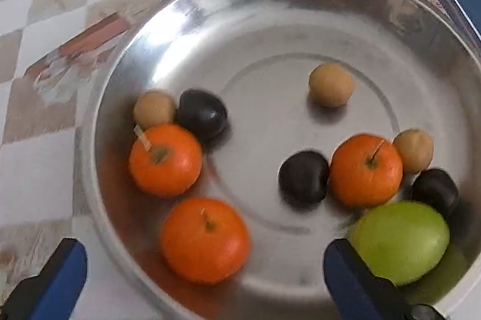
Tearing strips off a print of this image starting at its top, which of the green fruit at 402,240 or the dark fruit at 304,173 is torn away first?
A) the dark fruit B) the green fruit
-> A
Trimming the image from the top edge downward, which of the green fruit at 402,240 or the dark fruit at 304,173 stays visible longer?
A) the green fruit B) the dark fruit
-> A
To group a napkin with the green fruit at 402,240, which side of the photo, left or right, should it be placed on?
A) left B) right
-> B
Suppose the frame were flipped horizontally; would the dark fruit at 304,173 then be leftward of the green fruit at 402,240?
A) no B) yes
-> A
